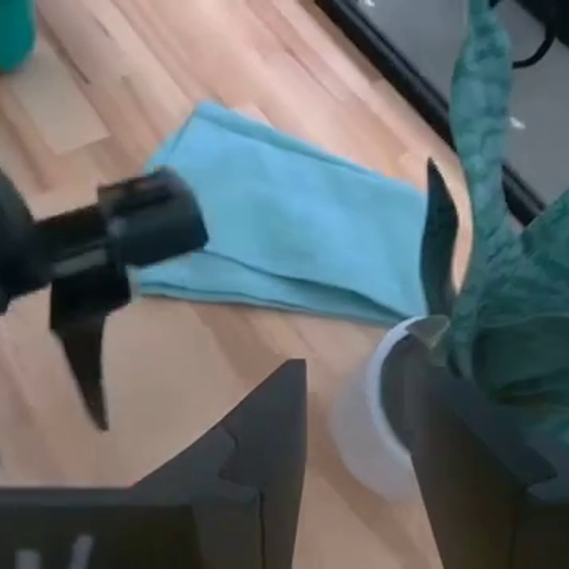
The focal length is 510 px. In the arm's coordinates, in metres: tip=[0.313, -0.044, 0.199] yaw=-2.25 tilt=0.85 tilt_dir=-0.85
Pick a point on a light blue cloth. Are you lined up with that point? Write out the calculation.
Light blue cloth: at (312, 220)
Spot straight below the gripper: (259, 485)
Offset right in the picture ≈ 0.029 m
Offset up in the picture ≈ 0.181 m
Picture right, in the arm's axes = (cos(yaw), sin(yaw)) = (cos(-2.25), sin(-2.25)) = (-0.628, -0.778)
Picture up, in the arm's axes = (-sin(yaw), cos(yaw)) = (0.778, -0.628)
Move = offset right × picture right + offset up × picture up = 0.029 × (-0.628, -0.778) + 0.181 × (0.778, -0.628) = (0.123, -0.136) m
New position = tip + move = (0.313, -0.044) + (0.123, -0.136) = (0.436, -0.180) m
Distance to move = √(0.123² + (-0.136)²) = 0.183 m
Lined up (within 0.02 m)? 0.183 ≥ 0.02, so no
